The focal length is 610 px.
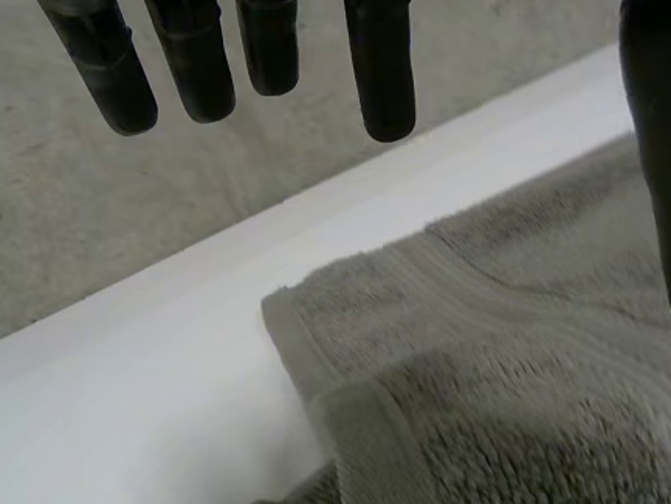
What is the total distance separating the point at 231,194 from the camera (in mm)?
656

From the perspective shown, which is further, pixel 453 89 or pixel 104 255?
pixel 453 89

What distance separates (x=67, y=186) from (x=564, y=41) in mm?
661

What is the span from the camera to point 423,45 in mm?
736

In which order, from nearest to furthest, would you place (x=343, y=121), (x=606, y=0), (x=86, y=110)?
(x=86, y=110) → (x=343, y=121) → (x=606, y=0)

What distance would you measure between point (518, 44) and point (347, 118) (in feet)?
0.905

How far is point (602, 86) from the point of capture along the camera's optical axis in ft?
2.295

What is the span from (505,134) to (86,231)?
42.9 cm

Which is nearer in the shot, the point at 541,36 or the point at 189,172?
the point at 189,172

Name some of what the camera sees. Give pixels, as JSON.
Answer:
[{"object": "grey towel", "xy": [507, 410]}, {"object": "white table", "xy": [73, 487]}]

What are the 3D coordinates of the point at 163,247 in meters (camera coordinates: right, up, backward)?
(-0.173, 0.004, -0.632)

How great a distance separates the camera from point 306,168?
689 mm

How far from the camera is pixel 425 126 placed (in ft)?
2.456

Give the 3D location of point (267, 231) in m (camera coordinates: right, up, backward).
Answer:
(-0.064, 0.019, -0.587)

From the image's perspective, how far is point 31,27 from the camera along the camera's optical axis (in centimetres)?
56.0

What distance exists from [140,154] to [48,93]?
0.092 m

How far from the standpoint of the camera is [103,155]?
1.961ft

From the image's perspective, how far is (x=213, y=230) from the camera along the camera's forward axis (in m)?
0.651
